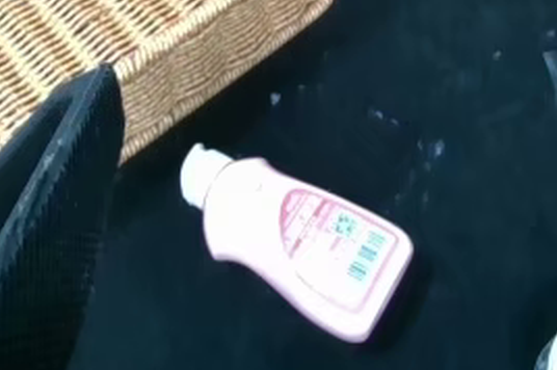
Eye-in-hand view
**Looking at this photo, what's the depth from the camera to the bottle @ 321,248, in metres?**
Around 0.292 metres.

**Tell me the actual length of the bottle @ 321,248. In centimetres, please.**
Around 11.2 centimetres.

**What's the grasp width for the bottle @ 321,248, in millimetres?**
Around 44 millimetres.

